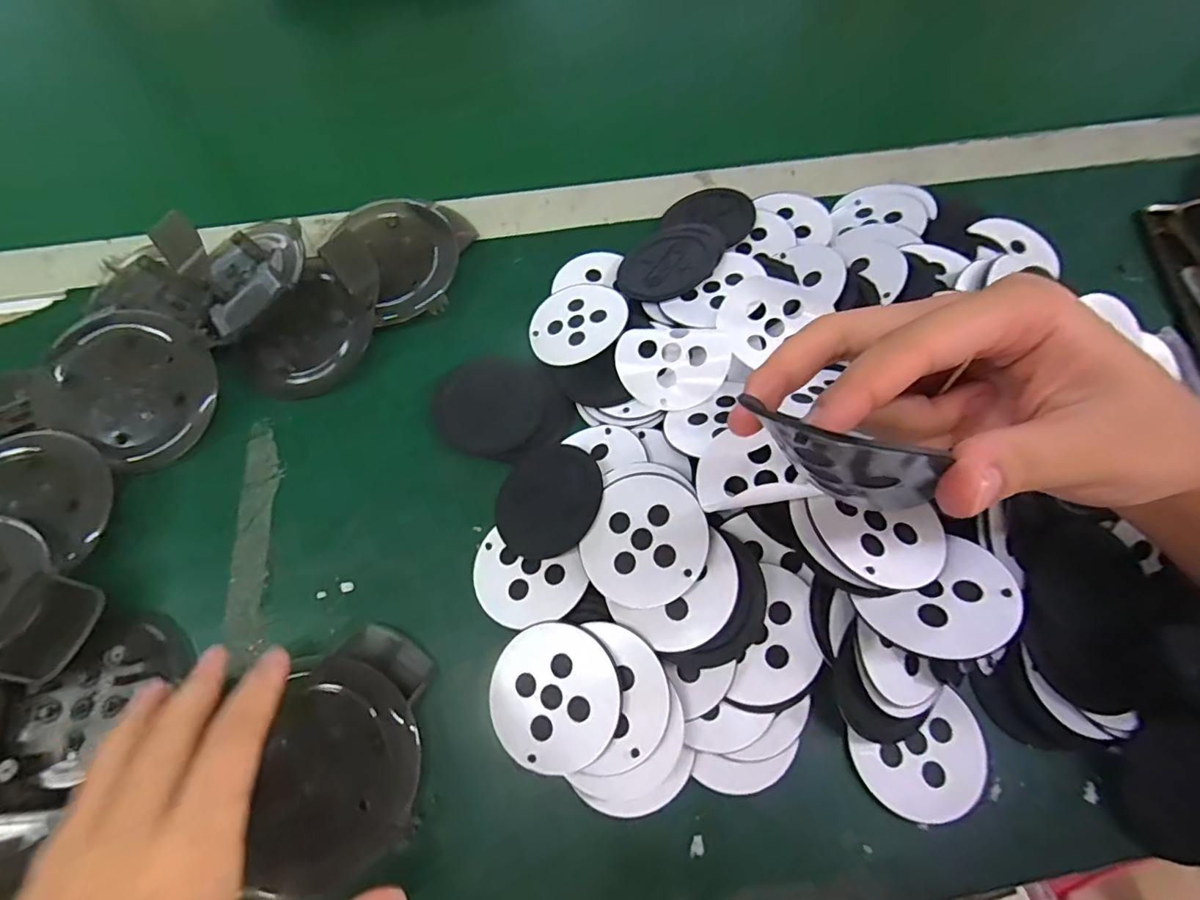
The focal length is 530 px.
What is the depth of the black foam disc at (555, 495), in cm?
28.1
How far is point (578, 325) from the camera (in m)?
0.32
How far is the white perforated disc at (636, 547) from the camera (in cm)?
25.2
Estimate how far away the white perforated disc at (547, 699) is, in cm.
24.3
